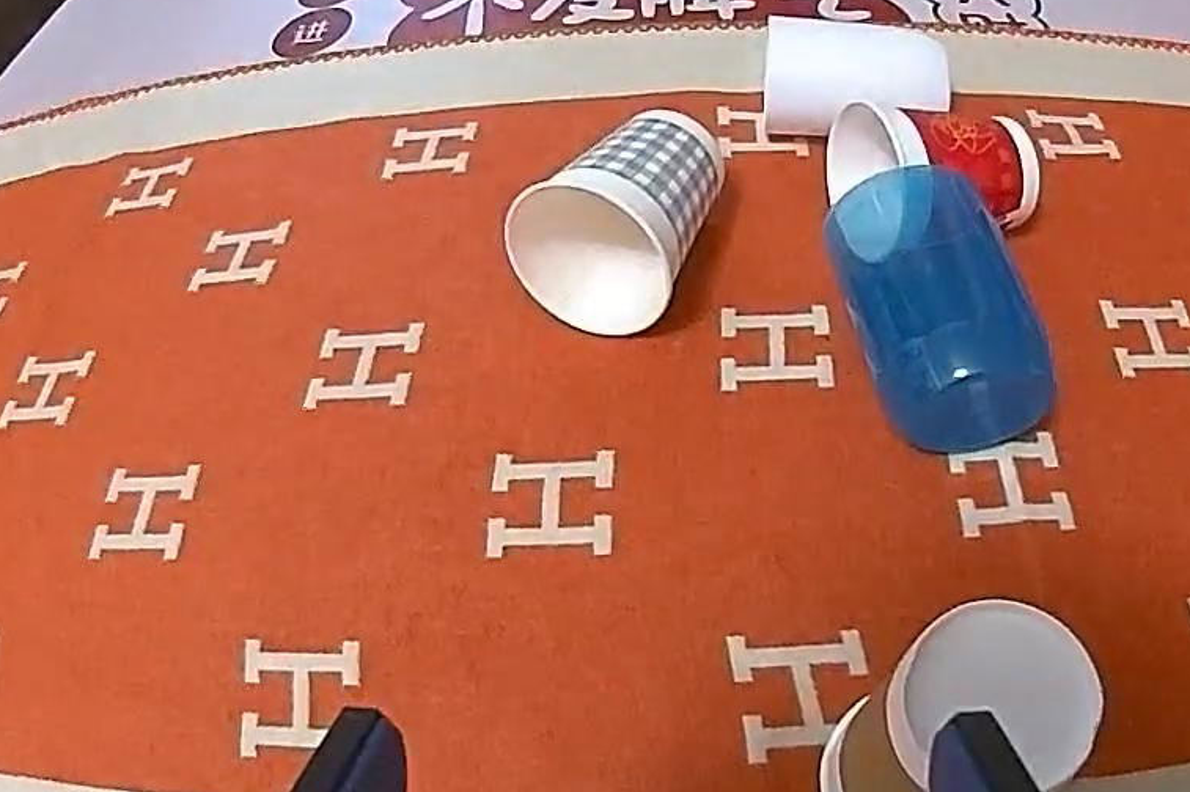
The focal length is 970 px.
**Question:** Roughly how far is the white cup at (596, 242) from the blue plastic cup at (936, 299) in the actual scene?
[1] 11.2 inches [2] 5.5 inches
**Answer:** [2]

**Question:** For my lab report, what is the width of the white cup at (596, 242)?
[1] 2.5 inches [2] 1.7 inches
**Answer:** [1]

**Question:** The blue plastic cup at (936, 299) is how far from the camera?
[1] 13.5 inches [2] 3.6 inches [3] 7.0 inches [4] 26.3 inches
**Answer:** [1]

